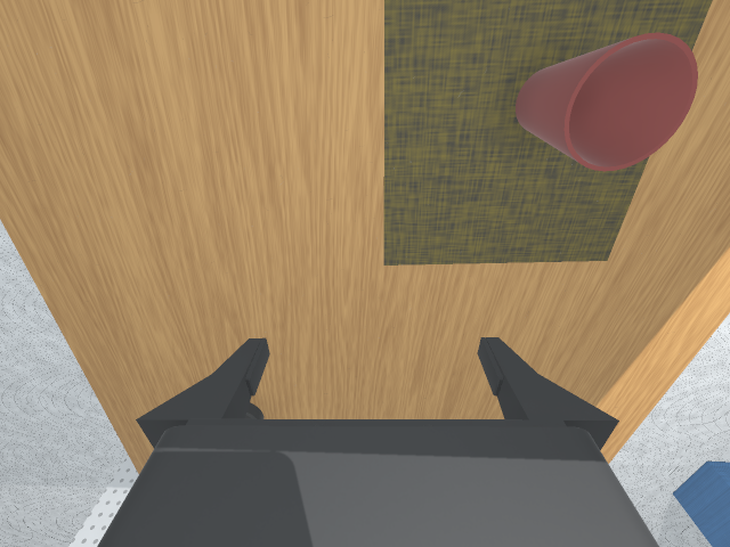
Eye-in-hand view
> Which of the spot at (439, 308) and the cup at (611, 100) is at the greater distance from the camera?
spot at (439, 308)
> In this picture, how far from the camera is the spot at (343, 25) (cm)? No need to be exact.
27
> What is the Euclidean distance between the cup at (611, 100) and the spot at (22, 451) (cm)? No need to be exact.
302
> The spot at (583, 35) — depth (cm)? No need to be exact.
28
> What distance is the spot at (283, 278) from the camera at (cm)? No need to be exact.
40
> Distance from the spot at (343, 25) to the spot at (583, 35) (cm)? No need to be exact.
21
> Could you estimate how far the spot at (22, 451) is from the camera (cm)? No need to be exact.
190
